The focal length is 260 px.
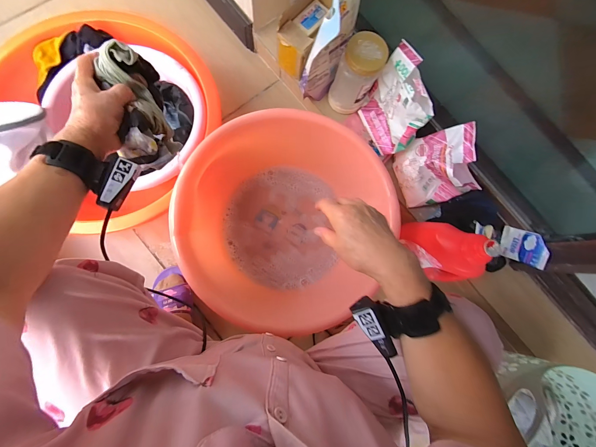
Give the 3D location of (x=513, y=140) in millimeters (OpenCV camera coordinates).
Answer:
(613, -236, 732)

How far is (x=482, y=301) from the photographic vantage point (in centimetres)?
70.0

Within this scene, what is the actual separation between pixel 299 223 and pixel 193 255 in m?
0.29

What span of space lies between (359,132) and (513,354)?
0.62 metres

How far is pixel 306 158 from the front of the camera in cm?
68.6

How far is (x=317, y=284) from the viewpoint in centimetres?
70.8

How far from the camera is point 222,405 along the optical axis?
0.710 ft

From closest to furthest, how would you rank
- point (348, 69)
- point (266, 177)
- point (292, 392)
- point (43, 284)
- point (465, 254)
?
point (292, 392) < point (43, 284) < point (465, 254) < point (348, 69) < point (266, 177)

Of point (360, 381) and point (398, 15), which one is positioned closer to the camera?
point (360, 381)

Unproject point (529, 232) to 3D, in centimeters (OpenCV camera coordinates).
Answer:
(56.1, 2.3, 62.3)

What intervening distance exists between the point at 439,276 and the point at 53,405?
30.18 inches

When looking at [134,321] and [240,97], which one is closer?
[134,321]

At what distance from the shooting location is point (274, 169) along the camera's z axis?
74.0 cm

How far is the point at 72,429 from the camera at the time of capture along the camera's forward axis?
0.17 meters

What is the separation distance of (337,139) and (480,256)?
0.38 metres

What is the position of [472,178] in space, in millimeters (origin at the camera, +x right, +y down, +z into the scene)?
(419, -108, 618)

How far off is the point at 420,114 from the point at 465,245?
11.09 inches

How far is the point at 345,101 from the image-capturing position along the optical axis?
685mm

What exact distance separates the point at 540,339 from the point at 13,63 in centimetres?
148.1

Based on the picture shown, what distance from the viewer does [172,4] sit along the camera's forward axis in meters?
0.82

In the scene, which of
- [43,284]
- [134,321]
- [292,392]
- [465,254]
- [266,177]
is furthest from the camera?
[266,177]

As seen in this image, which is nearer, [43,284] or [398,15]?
[43,284]

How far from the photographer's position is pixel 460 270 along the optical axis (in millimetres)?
541
